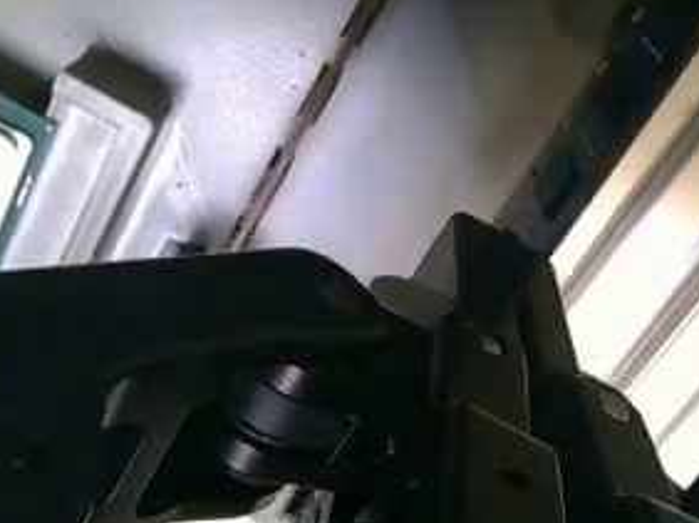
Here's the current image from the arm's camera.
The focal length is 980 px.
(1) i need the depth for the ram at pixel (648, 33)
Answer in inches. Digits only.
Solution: 5.7
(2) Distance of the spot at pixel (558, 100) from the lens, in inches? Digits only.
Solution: 6.8
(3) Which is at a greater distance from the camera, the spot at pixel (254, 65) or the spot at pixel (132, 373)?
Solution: spot at pixel (254, 65)
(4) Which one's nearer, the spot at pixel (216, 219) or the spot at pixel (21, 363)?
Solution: spot at pixel (21, 363)
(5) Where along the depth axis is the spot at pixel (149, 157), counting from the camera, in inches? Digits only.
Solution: 7.2
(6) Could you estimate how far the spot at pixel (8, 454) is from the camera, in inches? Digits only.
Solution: 3.0
